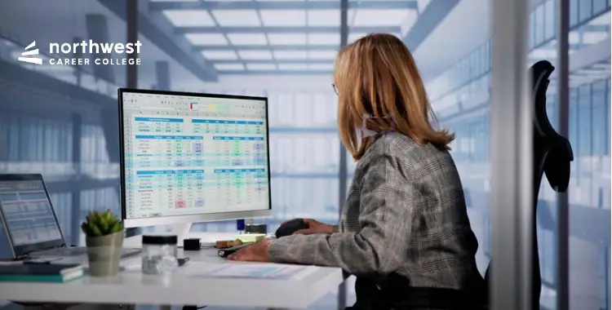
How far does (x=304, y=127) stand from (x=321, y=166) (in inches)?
12.0

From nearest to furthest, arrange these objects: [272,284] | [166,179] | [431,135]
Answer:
[272,284]
[431,135]
[166,179]

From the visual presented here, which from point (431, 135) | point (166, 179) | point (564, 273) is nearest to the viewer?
point (431, 135)

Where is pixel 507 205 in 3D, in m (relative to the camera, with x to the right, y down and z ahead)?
(0.38, 0.10, 1.35)

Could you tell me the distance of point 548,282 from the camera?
4801 millimetres

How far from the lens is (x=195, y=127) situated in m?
2.37

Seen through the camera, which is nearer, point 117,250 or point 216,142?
point 117,250

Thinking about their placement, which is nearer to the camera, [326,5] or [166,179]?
[166,179]

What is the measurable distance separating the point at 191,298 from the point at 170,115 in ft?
3.03

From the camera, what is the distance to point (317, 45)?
525 centimetres

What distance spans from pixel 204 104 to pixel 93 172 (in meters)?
2.87

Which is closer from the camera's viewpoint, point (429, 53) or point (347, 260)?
point (347, 260)

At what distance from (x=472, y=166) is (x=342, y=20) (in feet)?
4.56

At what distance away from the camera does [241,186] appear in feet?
8.19

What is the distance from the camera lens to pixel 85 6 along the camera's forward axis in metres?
5.02

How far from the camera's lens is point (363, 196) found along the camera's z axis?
179cm

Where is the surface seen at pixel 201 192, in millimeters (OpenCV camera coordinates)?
(-348, 123, 2391)

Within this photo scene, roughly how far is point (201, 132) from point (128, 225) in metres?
0.41

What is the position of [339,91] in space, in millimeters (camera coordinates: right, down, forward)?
(92, -176, 2004)

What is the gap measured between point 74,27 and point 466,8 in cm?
276

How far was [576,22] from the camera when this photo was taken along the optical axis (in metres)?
4.66

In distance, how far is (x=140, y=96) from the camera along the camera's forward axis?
7.35 ft

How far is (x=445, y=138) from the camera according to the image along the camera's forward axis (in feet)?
6.49
